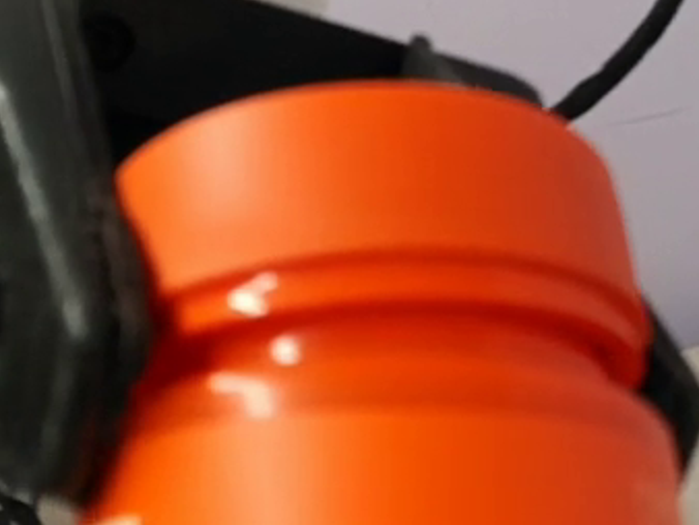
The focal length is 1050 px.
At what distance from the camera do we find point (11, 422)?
2.99 inches

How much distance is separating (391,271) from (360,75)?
0.269ft

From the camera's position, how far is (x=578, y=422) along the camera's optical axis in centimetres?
7.2

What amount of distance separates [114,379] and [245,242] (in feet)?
0.04

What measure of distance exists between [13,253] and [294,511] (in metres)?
0.03

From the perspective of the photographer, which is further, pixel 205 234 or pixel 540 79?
pixel 540 79

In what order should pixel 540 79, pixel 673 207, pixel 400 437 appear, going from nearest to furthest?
pixel 400 437
pixel 540 79
pixel 673 207

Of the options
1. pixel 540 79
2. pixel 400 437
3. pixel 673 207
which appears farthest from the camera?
pixel 673 207

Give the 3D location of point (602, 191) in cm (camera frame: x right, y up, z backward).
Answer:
(2.1, 0.6, -8.8)

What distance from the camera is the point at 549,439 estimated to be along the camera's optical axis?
7.0 centimetres

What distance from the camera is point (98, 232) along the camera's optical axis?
2.99 inches

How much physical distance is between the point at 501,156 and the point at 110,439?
1.42 inches

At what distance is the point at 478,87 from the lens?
15.1cm

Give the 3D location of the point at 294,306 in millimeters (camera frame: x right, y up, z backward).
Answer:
(-4, -3, -72)

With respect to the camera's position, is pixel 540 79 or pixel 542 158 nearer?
pixel 542 158

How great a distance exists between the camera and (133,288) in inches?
2.90

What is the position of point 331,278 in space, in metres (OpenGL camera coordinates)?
(-0.001, -0.001, -0.073)

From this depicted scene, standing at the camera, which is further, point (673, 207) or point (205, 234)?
point (673, 207)

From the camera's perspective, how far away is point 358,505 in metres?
0.07

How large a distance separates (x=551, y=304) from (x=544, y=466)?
0.01m

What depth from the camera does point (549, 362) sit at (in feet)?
0.25

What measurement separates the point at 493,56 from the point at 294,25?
0.62m

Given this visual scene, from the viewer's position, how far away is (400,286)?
0.07 m
